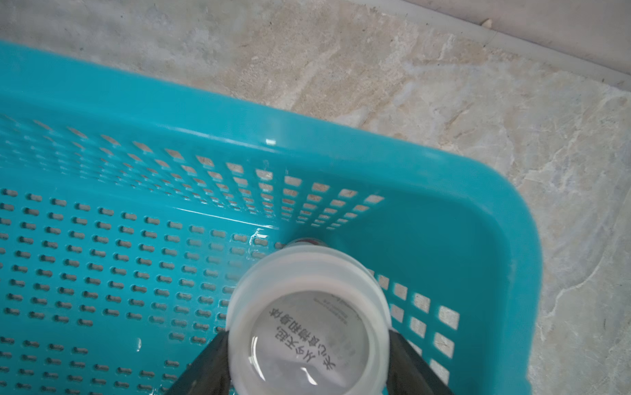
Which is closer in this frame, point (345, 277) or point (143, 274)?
point (345, 277)

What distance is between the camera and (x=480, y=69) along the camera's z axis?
0.655 ft

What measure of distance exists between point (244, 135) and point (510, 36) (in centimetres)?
24.4

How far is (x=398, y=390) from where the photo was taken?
0.260 feet

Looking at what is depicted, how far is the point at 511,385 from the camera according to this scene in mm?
74

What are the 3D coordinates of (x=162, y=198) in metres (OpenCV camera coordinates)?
(-0.108, 0.001, 0.159)

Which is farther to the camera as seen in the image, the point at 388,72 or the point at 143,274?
the point at 388,72

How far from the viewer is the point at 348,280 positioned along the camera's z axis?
0.082 metres

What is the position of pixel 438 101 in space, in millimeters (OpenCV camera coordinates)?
(99, -72, 193)

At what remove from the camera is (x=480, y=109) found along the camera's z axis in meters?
0.197

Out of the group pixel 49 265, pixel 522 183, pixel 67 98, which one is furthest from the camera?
pixel 522 183

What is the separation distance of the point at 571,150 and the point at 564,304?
0.123m

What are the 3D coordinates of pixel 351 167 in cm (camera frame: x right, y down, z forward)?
(1.1, -0.9, 7.4)

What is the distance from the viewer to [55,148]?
0.099 metres

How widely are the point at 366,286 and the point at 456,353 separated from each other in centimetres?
4.3

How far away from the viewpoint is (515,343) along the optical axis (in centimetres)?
7.4

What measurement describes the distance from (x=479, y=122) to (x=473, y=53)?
5.3 cm

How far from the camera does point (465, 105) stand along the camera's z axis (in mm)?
196

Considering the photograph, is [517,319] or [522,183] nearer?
[517,319]

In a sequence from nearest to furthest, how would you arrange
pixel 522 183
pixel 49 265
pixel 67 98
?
pixel 67 98
pixel 49 265
pixel 522 183

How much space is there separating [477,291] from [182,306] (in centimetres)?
17.8

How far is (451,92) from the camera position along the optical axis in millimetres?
195

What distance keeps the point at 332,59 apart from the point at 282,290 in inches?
6.69
